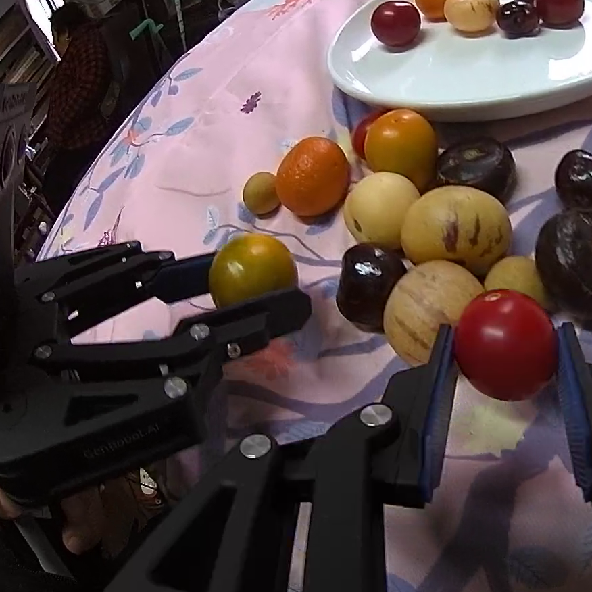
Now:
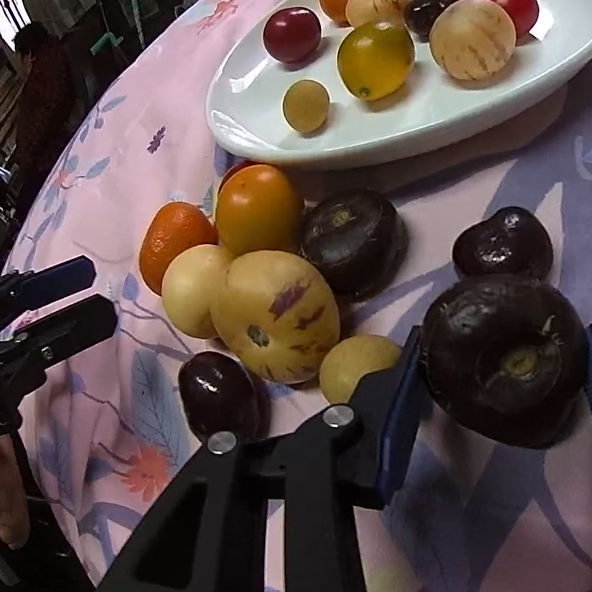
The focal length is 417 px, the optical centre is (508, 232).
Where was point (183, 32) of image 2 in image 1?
[253, 17]
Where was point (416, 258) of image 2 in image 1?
[525, 185]
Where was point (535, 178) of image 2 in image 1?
out of view
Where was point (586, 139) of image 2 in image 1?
out of view
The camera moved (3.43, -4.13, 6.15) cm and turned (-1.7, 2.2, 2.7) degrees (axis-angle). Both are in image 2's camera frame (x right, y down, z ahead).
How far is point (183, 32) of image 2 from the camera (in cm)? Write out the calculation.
Match in image 1: (253, 17)
Lens distortion: too large to triangulate
Depth by eye ~ 38.6 cm
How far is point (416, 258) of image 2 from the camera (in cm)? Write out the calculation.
Match in image 1: (525, 185)
Lens distortion: small
Corrected for the turn = (525, 185) rotated by (1.7, -2.2, -2.7) degrees = (506, 172)
Disparity in x = 506 - 416 = 90 px
Pixels from centre = 506 - 508 = -2 px
Depth = (focal length * move right - pixels from centre * move ahead) / disparity = (417 * 3.43 - (-2) * 6.15) / 90 = (1430.31 - (-12.3)) / 90 = 1442.61 / 90 = 16.0 cm
